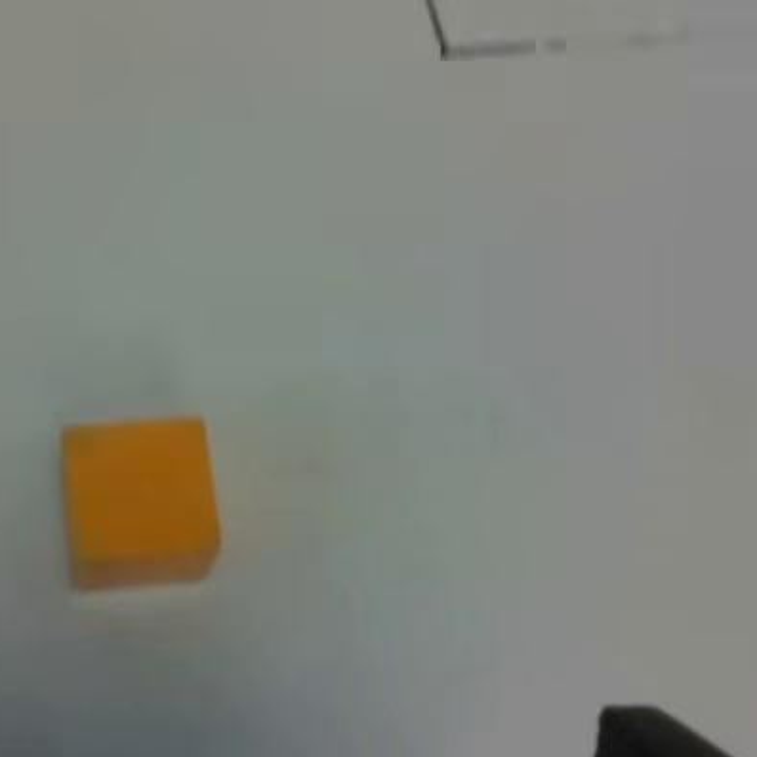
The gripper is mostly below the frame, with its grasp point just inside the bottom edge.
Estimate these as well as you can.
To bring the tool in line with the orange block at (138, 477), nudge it left.
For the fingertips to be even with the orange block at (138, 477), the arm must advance 18.1cm.
